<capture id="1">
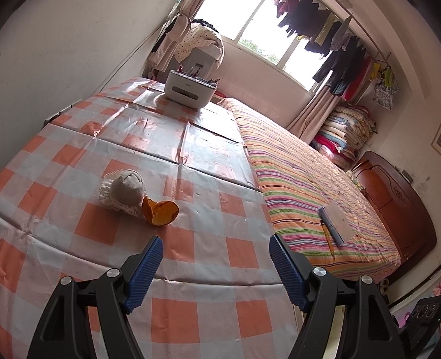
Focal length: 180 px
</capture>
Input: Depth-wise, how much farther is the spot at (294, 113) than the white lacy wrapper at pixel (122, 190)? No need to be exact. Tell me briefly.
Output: Close to 244 cm.
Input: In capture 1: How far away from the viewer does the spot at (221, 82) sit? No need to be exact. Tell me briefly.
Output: Roughly 233 cm.
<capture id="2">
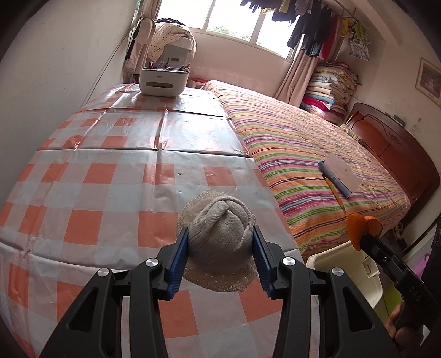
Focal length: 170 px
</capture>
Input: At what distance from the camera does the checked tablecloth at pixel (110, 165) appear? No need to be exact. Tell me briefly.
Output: Maybe 26 cm.
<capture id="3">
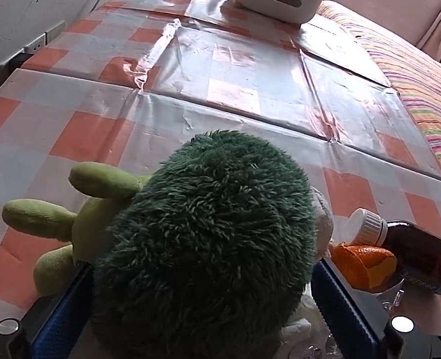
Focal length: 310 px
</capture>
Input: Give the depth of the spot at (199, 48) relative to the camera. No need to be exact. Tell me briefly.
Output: It's 38 cm away.
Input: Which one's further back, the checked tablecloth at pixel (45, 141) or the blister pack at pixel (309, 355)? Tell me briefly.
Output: It's the checked tablecloth.
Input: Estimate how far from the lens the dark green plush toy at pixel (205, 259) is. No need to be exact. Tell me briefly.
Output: 8 cm from the camera.
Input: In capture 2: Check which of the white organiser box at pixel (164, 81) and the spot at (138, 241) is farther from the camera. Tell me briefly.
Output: Looks like the white organiser box at pixel (164, 81).
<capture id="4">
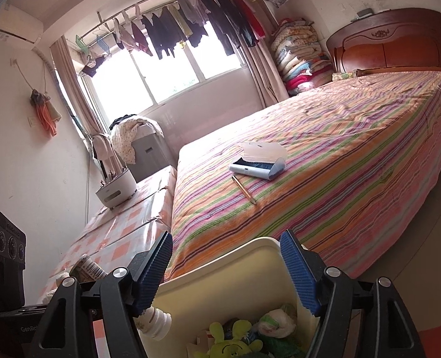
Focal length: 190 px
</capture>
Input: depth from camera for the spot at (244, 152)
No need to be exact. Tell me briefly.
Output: About 47 cm.
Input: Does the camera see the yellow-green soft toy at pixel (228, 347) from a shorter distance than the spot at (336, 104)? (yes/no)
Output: yes
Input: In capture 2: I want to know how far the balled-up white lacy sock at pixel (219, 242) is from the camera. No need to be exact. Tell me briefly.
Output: It's 10 cm away.
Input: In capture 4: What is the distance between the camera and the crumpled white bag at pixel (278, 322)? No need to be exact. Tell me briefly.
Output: The camera is 21 cm from the crumpled white bag at pixel (278, 322).
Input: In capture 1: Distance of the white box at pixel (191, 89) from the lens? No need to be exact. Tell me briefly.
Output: 63 cm, roughly.
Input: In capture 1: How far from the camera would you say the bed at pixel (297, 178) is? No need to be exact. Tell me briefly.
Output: 67 cm or so.
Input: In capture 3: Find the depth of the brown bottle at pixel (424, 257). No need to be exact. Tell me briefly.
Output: It's about 18 cm away.
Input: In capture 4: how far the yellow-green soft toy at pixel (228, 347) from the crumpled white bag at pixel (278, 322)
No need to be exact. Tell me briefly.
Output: I'd say 8 cm.
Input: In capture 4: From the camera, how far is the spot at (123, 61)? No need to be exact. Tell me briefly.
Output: The depth is 222 cm.
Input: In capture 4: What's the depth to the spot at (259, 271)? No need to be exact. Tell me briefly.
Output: Around 23 cm.
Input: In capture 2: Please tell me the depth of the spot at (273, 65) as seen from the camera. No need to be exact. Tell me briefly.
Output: It's roughly 212 cm from the lens.
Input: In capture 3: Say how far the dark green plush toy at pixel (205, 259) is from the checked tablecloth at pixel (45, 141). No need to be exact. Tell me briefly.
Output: Approximately 19 cm.
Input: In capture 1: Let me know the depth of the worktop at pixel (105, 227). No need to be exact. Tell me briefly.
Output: I'd say 19 cm.
